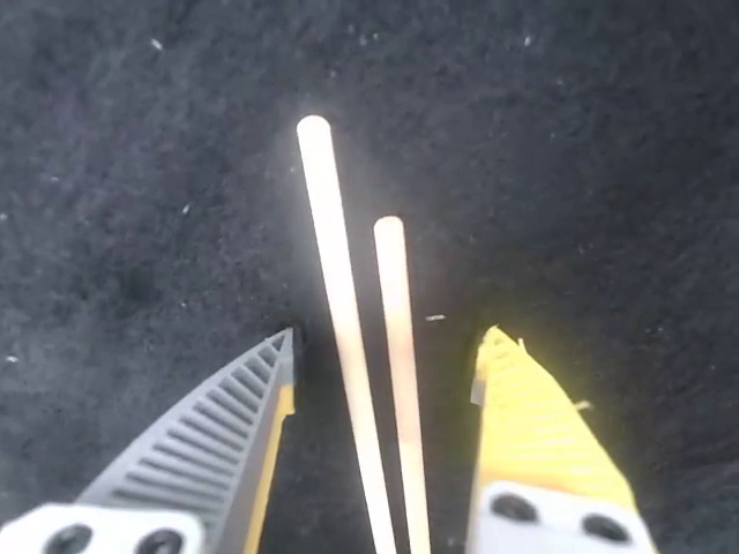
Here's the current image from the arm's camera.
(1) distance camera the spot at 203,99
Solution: 10 centimeters
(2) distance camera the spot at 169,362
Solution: 13 centimeters
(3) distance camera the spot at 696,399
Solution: 14 centimeters
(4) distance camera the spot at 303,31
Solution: 10 centimeters
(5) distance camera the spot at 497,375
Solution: 11 centimeters
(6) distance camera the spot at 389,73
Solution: 10 centimeters
